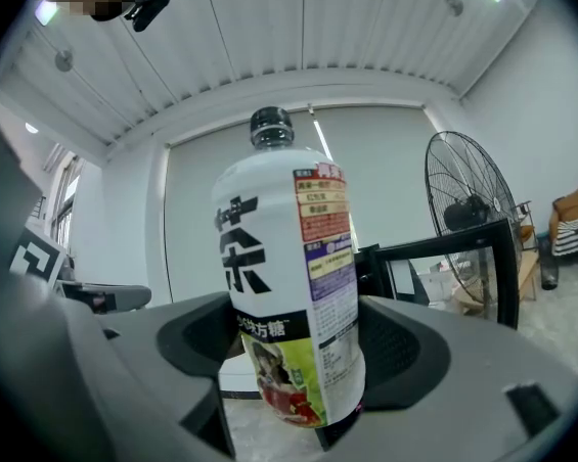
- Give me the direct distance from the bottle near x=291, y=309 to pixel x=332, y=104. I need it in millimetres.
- approx. 2082 millimetres
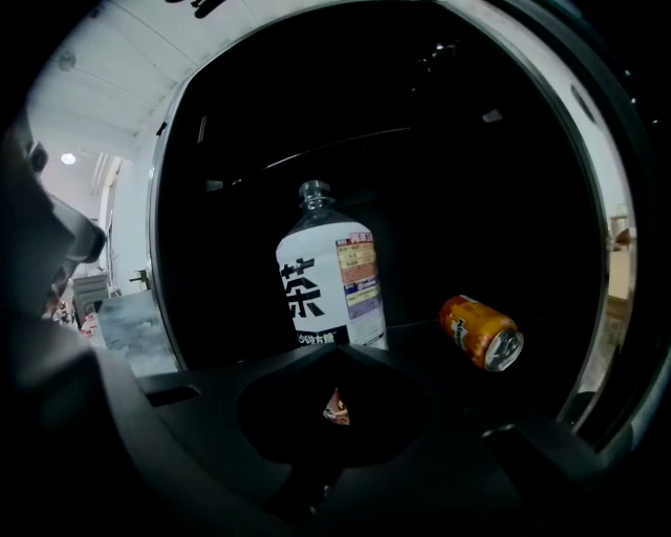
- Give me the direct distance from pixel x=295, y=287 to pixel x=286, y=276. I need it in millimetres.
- approx. 14 millimetres
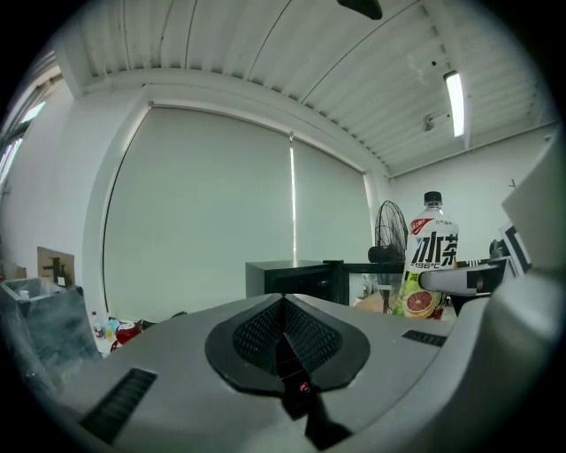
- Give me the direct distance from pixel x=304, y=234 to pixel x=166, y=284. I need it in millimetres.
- approx. 1399 millimetres
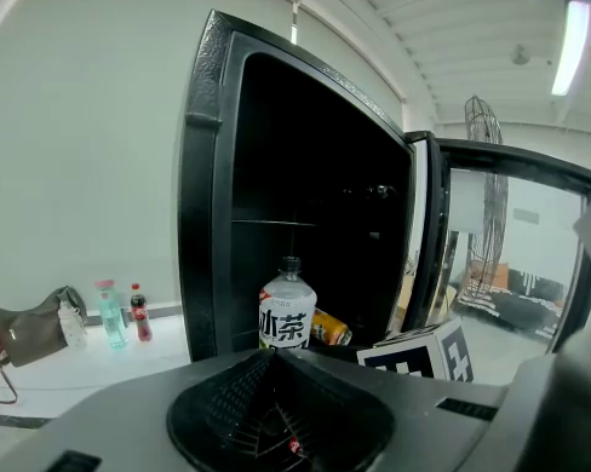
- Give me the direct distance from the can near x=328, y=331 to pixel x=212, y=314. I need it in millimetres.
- approx. 342 millimetres
